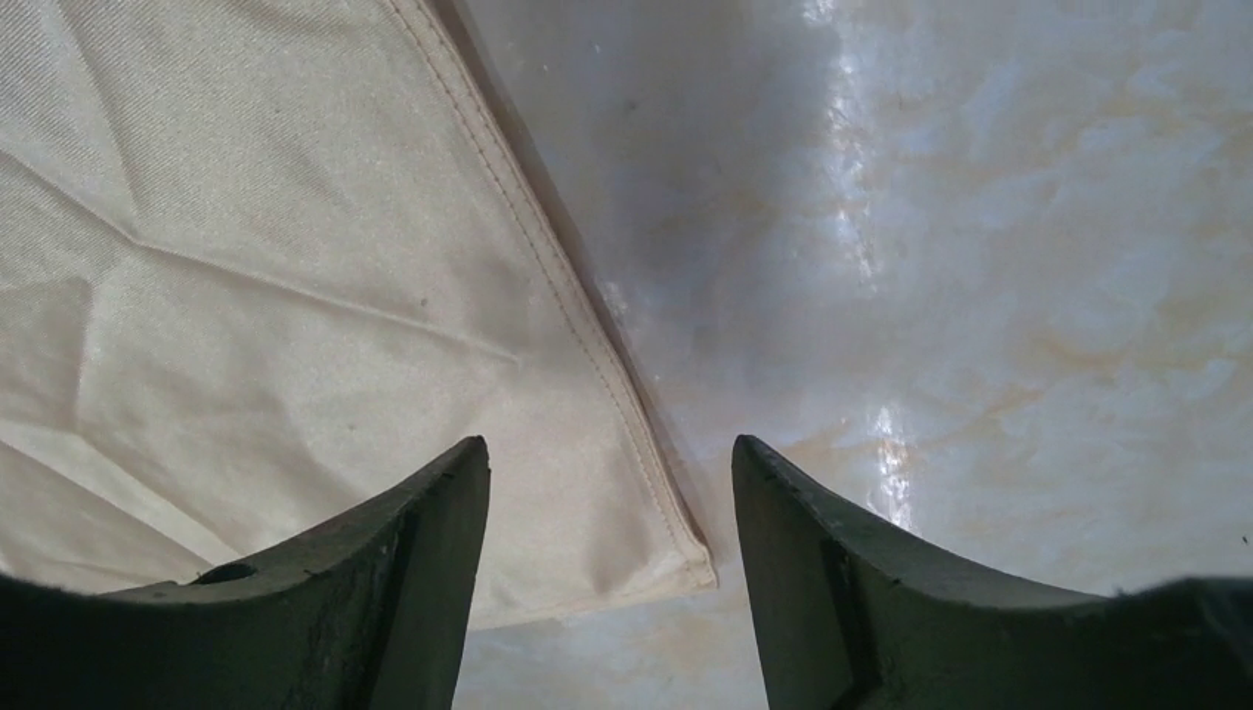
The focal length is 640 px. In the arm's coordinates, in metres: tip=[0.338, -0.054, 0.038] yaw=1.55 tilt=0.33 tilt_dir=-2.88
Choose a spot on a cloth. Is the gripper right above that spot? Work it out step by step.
Cloth: pixel (293, 302)
Spot straight below the gripper: (619, 395)
Gap right in the picture ≈ -0.083 m
Gap up in the picture ≈ 0.023 m
Picture right, in the arm's axes = (cos(yaw), sin(yaw)) = (cos(1.55), sin(1.55)) = (0.021, 1.000)
Picture up, in the arm's axes = (-sin(yaw), cos(yaw)) = (-1.000, 0.021)
Move = gap right × picture right + gap up × picture up = -0.083 × (0.021, 1.000) + 0.023 × (-1.000, 0.021) = (-0.025, -0.083) m
New position = tip + move = (0.338, -0.054) + (-0.025, -0.083) = (0.313, -0.137) m
Distance to move = √((-0.025)² + (-0.083)²) = 0.087 m
Lined up (within 0.02 m)? 0.087 ≥ 0.02, so no
